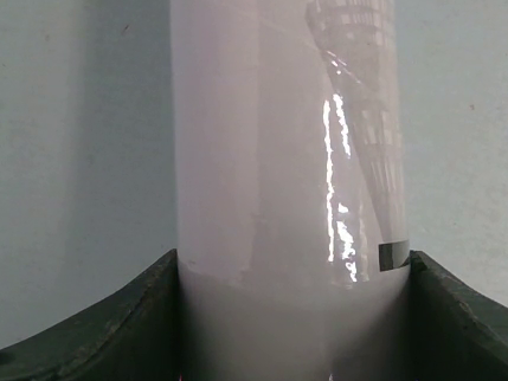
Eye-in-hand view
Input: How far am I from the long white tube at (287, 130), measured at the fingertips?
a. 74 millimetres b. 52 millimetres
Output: b
